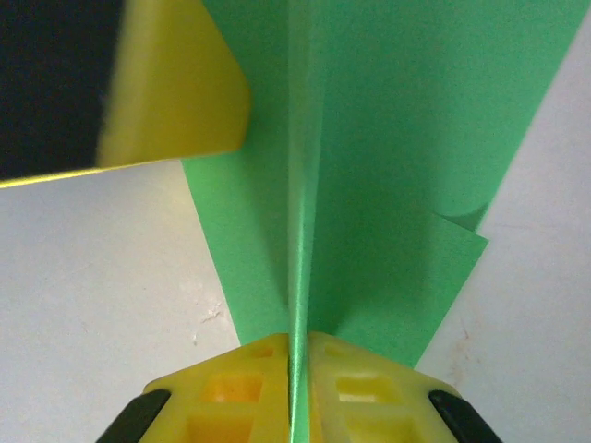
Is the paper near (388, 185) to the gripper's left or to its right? right
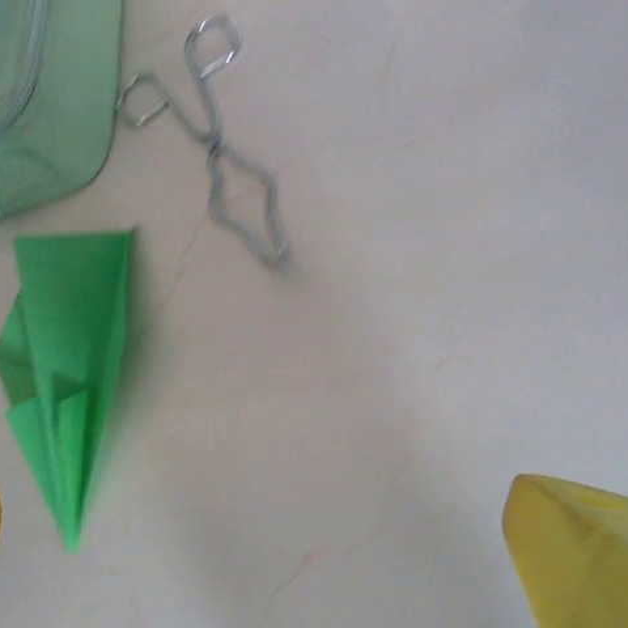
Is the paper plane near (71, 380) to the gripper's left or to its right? left
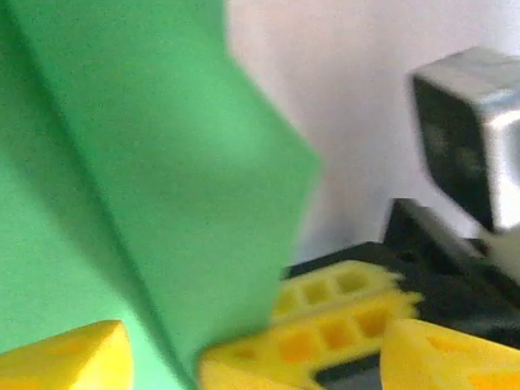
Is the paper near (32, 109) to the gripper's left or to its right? left
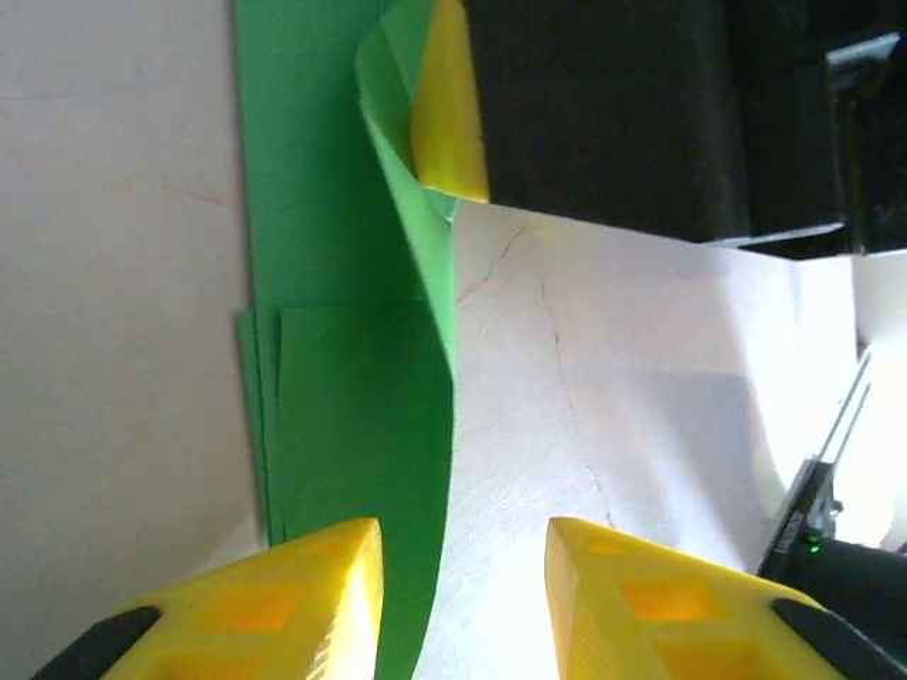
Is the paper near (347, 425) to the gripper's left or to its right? left
